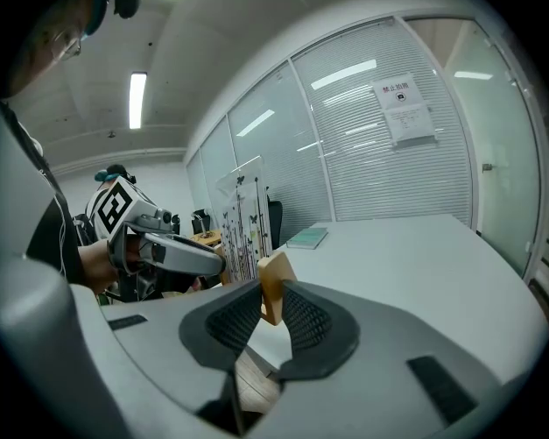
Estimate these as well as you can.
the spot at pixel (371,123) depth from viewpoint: 67.8 cm
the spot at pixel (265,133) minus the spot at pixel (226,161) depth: -56.3 cm
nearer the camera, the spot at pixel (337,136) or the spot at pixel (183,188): The spot at pixel (337,136)
